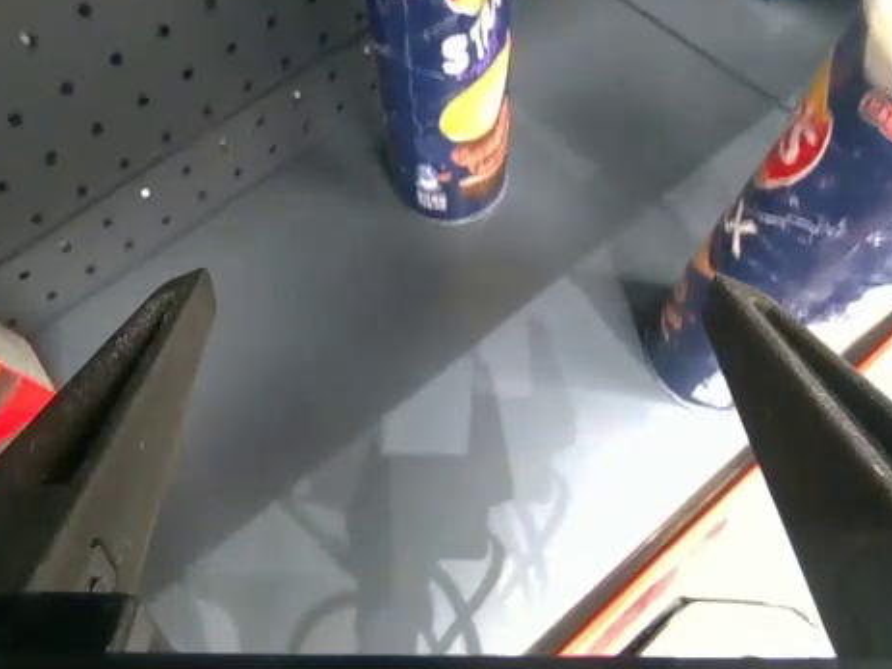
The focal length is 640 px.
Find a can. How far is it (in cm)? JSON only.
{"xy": [440, 14], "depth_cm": 23.3}
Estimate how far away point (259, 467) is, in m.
0.310
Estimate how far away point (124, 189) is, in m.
0.323
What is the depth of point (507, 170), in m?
0.369
